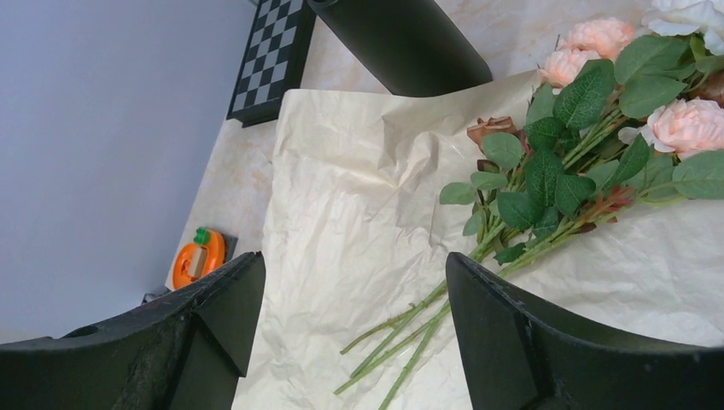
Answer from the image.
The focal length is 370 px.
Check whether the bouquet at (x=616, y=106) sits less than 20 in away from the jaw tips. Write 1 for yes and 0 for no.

1

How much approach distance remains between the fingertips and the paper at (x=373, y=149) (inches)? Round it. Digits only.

10

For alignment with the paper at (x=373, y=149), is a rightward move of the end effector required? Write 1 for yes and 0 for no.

1

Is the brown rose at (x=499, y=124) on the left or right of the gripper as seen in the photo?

right

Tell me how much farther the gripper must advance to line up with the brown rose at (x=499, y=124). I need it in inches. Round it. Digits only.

8

